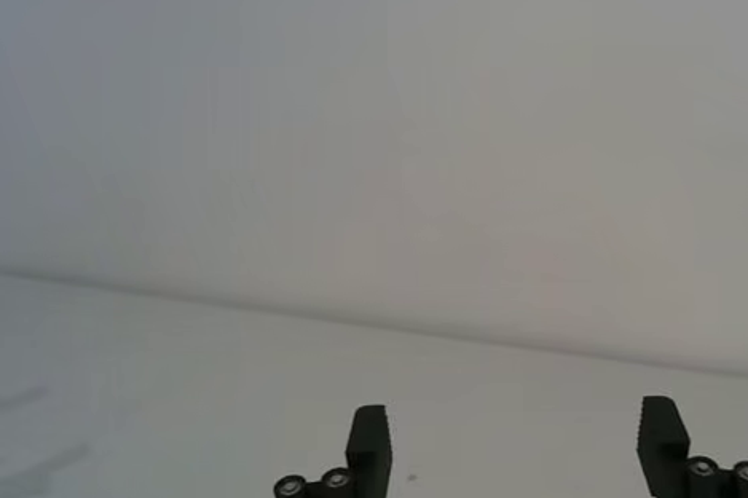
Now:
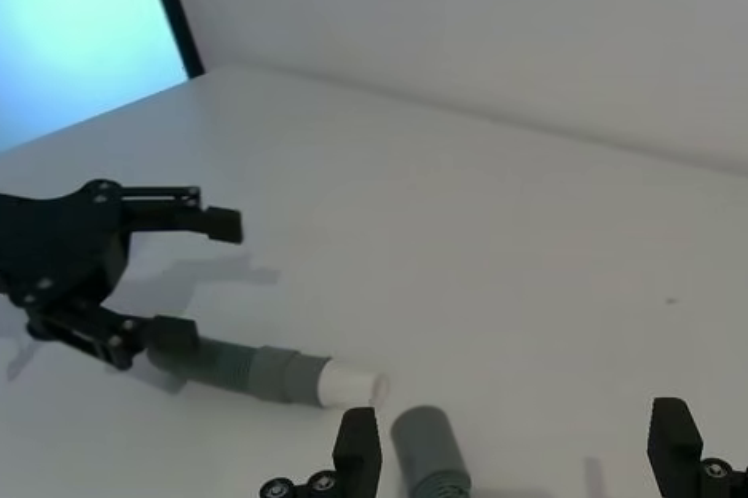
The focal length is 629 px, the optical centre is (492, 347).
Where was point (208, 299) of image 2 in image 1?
out of view
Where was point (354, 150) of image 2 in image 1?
[62, 342]
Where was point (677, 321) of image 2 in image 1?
[410, 495]
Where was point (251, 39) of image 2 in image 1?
out of view
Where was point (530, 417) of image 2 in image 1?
out of view
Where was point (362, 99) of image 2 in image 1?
[78, 286]
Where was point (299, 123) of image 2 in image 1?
out of view
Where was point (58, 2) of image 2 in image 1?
out of view
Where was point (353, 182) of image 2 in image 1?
[55, 379]
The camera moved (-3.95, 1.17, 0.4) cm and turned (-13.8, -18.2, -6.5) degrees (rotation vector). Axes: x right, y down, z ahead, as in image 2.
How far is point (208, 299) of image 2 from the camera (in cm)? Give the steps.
Match in image 1: out of view, so can't triangulate
Depth ≈ 37.8 cm
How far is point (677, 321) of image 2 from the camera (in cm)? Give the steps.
Match in image 1: (410, 495)
Lens distortion: small
Without the rotation = (410, 495) rotated by (13.8, 18.2, 6.5) degrees = (604, 342)
Disparity in x = 604 - 677 = -73 px
Pixels from centre = 604 - 492 = 112 px
Depth = (focal length · move right - pixels from centre · move ahead) / disparity = (629 · (-3.95) - 112 · 0.4) / (-73) = (-2484.55 - 44.8) / (-73) = -2529.35 / (-73) = 34.6 cm
